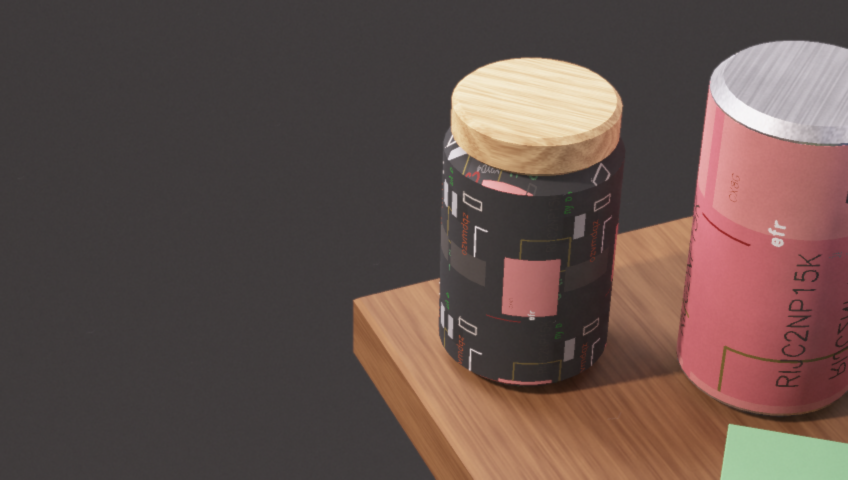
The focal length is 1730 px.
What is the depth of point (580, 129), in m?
0.58
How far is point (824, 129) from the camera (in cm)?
55.6
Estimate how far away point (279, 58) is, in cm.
217.2
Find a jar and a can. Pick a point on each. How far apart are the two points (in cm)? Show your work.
Jar: at (529, 220), depth ≈ 58.8 cm
Can: at (771, 234), depth ≈ 57.8 cm
Offset across the image ≈ 8.0 cm
Depth offset = 58.8 - 57.8 = 1.0 cm
Distance = sqrt(offset across the image^2 + depth offset^2) = sqrt(8.0^2 + 1.0^2) = 8.1 cm
